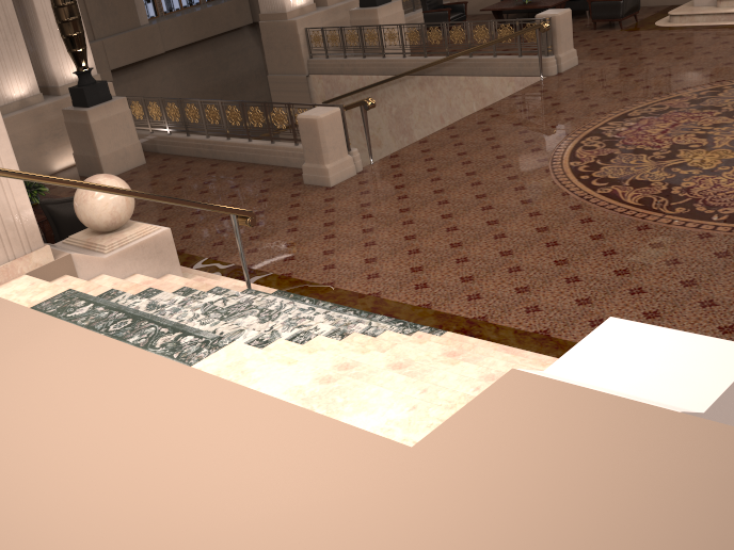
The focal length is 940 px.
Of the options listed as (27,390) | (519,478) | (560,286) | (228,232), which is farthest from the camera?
(228,232)

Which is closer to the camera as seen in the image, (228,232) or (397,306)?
(397,306)

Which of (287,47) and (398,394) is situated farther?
(287,47)

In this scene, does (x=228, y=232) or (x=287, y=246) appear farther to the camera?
(x=228, y=232)

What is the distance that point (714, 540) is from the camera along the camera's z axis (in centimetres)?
325

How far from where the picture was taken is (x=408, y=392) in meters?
4.74

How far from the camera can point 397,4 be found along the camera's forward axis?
16.7 m

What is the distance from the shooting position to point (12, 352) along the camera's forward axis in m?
5.62

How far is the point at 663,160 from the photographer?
9854 mm

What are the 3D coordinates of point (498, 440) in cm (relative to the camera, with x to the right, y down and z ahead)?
(56, 70, 399)

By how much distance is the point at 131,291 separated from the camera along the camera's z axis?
6.96m

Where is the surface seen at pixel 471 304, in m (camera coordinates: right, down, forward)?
(0.81, 0.24, 7.47)

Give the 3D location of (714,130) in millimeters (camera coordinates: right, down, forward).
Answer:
(3690, -1525, 10459)

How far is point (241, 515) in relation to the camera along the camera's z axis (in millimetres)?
3764

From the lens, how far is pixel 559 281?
7.60m

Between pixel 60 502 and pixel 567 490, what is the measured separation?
2.18 meters

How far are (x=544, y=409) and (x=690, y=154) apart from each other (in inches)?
256

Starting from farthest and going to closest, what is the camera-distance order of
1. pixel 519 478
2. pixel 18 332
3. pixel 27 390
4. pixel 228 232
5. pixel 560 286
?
pixel 228 232
pixel 560 286
pixel 18 332
pixel 27 390
pixel 519 478

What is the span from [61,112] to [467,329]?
8.84 m

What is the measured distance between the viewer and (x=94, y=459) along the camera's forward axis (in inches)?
170

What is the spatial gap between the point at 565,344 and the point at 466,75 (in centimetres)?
896

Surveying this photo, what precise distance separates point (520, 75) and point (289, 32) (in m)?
4.75

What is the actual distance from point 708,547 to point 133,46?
20827 mm
